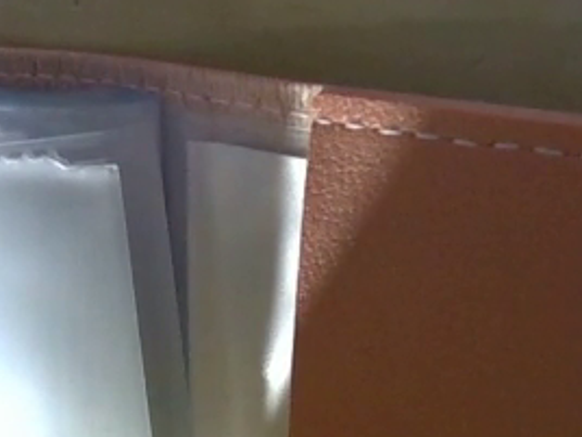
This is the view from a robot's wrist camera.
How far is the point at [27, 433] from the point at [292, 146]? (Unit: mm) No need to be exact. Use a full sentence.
Measured point to point, the point at [27, 433] and the point at [292, 146] are 40 mm apart.
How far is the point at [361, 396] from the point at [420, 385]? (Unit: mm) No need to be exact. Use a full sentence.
Measured point to point, the point at [361, 396] and the point at [420, 385] are 6 mm apart.
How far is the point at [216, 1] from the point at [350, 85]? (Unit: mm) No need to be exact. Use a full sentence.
Measured point to point, the point at [216, 1] and the point at [350, 85] are 16 mm apart.
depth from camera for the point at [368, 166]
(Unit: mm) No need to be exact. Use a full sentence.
The depth of the point at [368, 166] is 73 mm.
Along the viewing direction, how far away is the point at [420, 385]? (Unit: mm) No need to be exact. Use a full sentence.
In camera coordinates, the point at [420, 385] has a depth of 78 mm.
